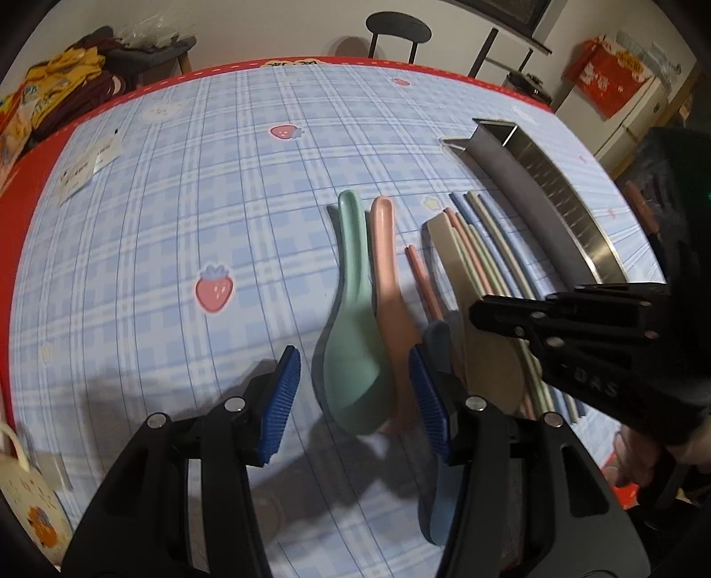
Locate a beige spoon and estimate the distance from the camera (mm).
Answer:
(480, 338), 153 mm

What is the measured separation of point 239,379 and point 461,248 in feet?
0.519

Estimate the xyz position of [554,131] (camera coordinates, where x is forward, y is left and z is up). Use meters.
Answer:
(0.414, -0.440, 0.340)

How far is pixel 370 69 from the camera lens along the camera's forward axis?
0.321 metres

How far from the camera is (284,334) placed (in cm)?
14.6

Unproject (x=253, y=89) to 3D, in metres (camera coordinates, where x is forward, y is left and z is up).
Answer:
(0.245, 0.121, 0.231)

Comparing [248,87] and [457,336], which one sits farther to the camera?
[248,87]

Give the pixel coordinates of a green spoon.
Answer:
(356, 311)

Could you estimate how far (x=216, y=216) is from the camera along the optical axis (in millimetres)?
168

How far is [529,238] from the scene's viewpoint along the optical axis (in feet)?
0.738

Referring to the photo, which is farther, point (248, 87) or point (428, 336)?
point (248, 87)

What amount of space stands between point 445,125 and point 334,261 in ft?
0.787

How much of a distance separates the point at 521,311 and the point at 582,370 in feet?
0.190

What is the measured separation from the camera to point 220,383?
12.7 centimetres

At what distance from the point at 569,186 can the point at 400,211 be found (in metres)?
0.222

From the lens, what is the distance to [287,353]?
11.9 cm

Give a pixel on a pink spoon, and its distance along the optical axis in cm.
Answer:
(391,285), 16.5 cm

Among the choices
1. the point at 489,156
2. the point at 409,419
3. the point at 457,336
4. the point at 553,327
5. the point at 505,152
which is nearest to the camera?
the point at 553,327

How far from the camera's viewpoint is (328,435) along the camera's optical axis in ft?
0.420

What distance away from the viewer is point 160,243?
0.151 metres

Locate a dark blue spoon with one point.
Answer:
(440, 351)
